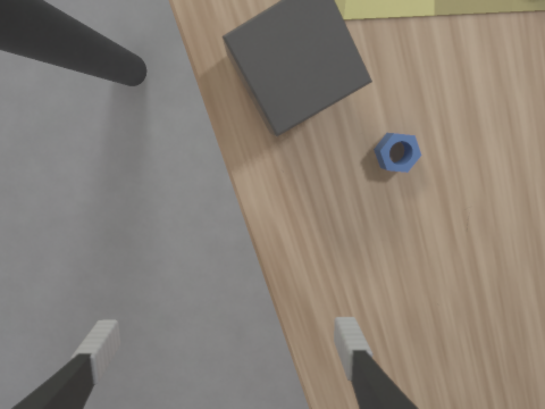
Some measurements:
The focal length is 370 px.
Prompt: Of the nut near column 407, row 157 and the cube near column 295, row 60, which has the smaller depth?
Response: cube

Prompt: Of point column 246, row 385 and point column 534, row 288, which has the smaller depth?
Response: point column 534, row 288

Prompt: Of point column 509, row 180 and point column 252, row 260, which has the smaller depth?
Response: point column 509, row 180

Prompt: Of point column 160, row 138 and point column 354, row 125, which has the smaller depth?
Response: point column 354, row 125

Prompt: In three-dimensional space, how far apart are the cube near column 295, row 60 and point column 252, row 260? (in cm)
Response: 109.0

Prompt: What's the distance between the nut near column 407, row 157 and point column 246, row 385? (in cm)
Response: 130.9

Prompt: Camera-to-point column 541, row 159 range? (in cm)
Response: 21.2

